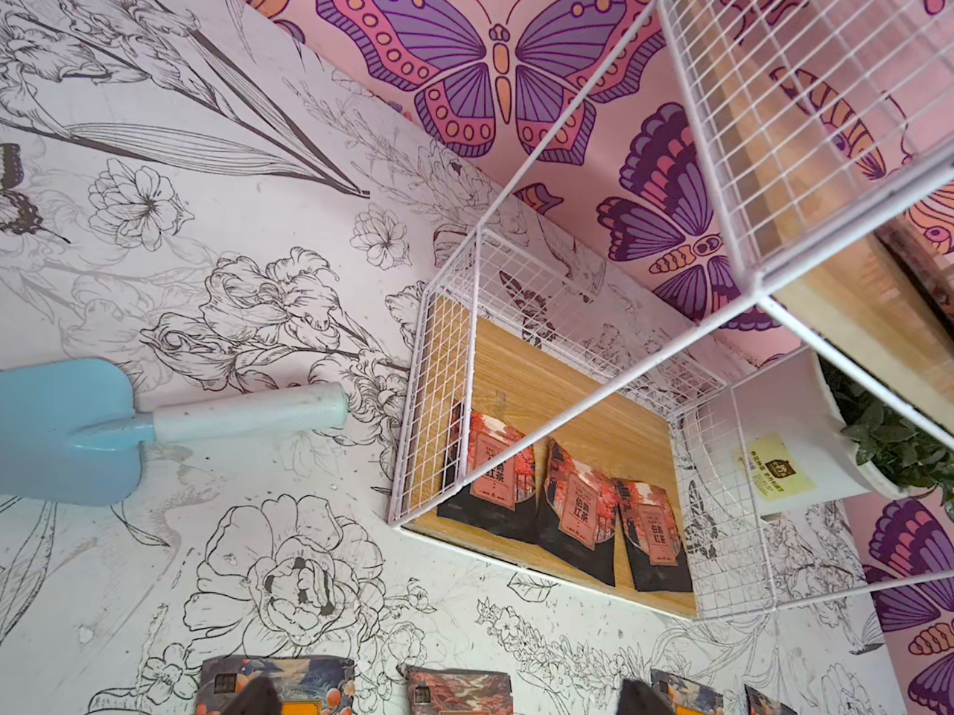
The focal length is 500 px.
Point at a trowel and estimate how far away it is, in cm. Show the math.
Pixel: (15, 430)
Endpoints: (103, 505), (117, 367)
Size in the image = sqrt((117 - 103)**2 + (505 - 367)**2) = 139 px
Real size ~ 6.8 cm
Depth = focal length * real size / size in the image = 500 * 6.8 / 139 = 24.5 cm
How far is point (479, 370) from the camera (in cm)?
39.8
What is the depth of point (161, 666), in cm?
23.1
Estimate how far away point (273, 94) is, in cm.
41.3
